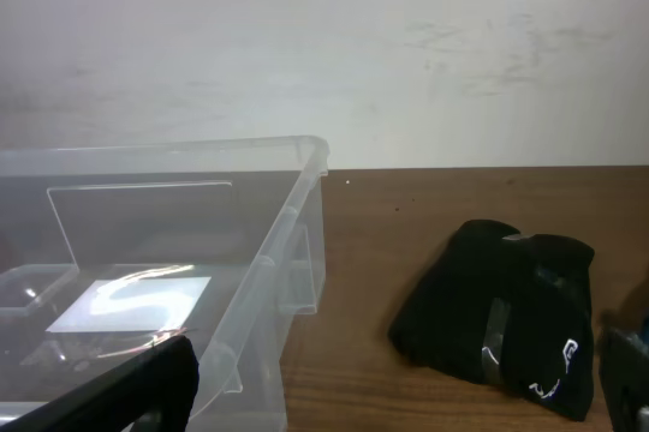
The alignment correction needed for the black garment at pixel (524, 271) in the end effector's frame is 4.3 inches right and 3.7 inches down.
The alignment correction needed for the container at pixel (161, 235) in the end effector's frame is 9.2 inches left and 4.7 inches down.
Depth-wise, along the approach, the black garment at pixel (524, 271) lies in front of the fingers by 7.3 inches.
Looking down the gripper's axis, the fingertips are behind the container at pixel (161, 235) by 11.3 inches.
